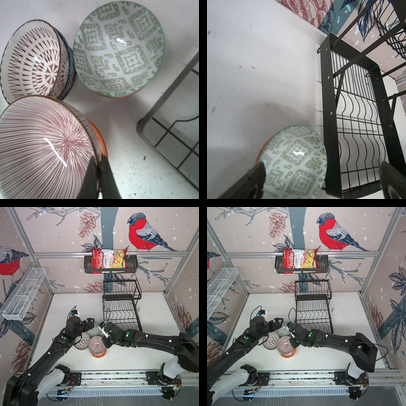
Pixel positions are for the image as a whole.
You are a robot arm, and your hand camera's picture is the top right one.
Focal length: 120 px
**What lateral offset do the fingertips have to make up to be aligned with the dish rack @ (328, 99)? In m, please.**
0.021 m right, roughly.

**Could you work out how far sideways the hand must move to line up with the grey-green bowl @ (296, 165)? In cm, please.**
4.6 cm left, approximately.

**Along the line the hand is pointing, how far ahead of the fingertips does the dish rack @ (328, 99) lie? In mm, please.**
Approximately 199 mm.

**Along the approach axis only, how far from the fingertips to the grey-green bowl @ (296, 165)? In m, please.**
0.085 m in the pointing direction.

